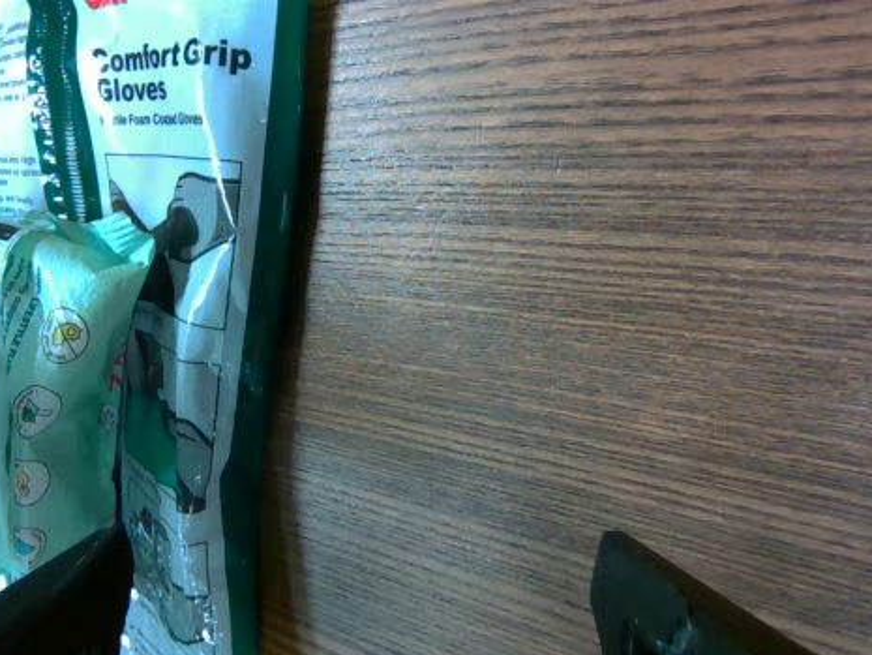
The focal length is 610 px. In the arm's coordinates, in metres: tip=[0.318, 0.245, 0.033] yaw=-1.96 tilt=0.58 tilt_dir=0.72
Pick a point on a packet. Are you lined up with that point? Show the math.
Packet: at (19, 288)
Spot straight below the gripper: (466, 464)
Error right in the image ≈ -0.095 m
Error up in the image ≈ 0.037 m
Image right, in the arm's axes = (cos(yaw), sin(yaw)) = (cos(-1.96), sin(-1.96)) = (-0.379, -0.925)
Image up, in the arm's axes = (-sin(yaw), cos(yaw)) = (0.925, -0.379)
Move = error right × image right + error up × image up = -0.095 × (-0.379, -0.925) + 0.037 × (0.925, -0.379) = (0.070, 0.074) m
New position = tip + move = (0.318, 0.245) + (0.070, 0.074) = (0.388, 0.319) m
Length of the move = √(0.070² + 0.074²) = 0.102 m
Lined up (within 0.02 m)? 0.102 ≥ 0.02, so no
